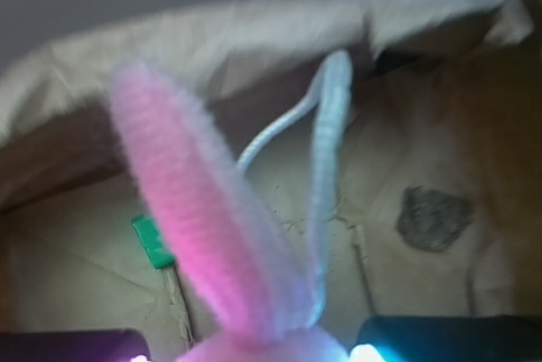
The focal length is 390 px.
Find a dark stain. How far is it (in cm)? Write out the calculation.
Position in the image: (433, 218)
Opposite edges: (399, 213), (465, 228)
Size in the image = √((465 - 399)² + (228 - 213)²) = 68 px
Physical size ≈ 3.4 cm
Distance = focal length · physical size / size in the image = 390 · 3.4 / 68 = 19.5 cm
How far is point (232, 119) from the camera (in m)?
0.217
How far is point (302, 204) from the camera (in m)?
0.216
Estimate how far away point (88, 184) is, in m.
0.218
